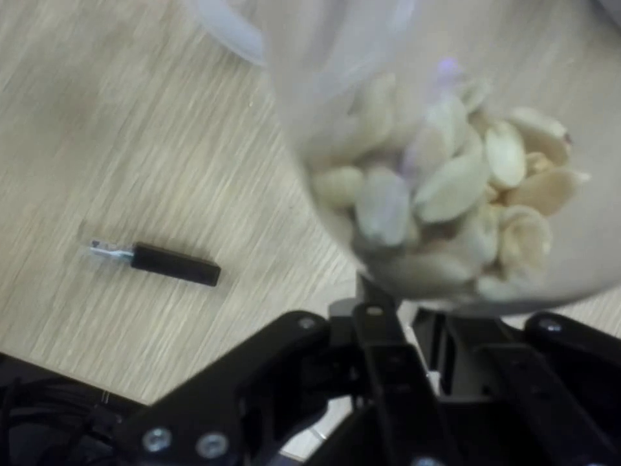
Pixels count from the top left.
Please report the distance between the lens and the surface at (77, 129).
Around 20.8 cm.
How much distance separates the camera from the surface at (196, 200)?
I'd say 22.7 cm.
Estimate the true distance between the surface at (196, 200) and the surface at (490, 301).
approx 14.3 cm
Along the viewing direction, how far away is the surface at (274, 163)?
Around 23.6 cm.
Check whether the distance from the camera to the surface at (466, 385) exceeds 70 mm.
yes
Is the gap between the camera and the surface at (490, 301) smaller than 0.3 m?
yes
